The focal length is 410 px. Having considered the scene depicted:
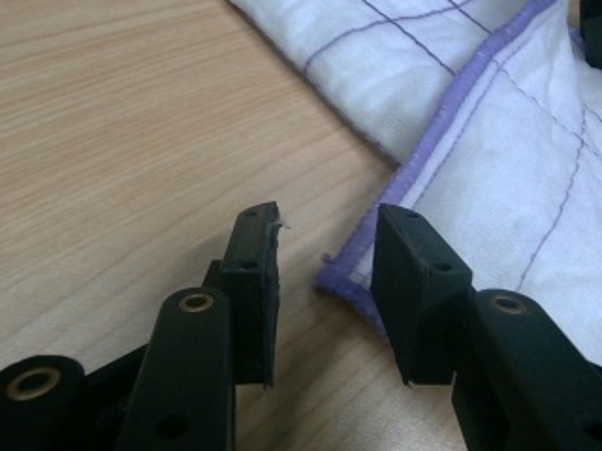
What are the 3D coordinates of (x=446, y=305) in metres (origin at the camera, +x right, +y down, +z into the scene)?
(0.026, 0.014, 0.074)

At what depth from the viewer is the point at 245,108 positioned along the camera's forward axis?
141 millimetres

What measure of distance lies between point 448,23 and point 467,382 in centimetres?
15.0

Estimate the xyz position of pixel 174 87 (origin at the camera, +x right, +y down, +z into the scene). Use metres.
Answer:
(-0.044, -0.048, 0.141)

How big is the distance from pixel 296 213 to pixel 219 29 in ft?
0.284

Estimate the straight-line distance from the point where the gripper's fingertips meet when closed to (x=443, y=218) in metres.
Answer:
0.031

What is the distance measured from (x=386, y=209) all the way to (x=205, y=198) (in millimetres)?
56

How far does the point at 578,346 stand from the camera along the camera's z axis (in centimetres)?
9.7

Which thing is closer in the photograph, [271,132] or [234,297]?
[234,297]

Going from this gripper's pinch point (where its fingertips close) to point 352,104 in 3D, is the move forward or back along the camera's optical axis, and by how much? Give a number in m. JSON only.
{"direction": "forward", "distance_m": 0.027}

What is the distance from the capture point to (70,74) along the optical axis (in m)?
0.135

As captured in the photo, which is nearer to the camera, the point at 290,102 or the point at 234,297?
the point at 234,297

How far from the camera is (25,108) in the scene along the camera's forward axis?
0.414 ft

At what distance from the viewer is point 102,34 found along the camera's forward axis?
0.481 ft

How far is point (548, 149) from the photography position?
137 mm

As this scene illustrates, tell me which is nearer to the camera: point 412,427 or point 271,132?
point 412,427

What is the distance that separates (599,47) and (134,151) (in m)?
0.192

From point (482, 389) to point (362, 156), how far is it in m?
0.090

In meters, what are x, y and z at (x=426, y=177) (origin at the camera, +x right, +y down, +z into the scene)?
(0.034, -0.013, 0.113)

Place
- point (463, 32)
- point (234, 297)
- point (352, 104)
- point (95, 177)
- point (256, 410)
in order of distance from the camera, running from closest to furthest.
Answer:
point (234, 297)
point (256, 410)
point (95, 177)
point (352, 104)
point (463, 32)

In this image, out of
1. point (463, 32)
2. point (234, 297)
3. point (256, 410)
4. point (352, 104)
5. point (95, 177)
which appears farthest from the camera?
point (463, 32)

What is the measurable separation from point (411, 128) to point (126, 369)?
10.8cm

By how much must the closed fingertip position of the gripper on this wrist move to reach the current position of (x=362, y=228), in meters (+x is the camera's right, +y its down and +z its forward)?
(0.011, -0.006, 0.011)

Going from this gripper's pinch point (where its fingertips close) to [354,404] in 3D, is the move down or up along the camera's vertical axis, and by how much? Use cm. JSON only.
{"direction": "down", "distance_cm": 3.8}

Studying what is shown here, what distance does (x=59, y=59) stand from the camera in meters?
0.138

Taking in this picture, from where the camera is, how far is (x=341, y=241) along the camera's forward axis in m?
0.123

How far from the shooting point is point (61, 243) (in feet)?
0.354
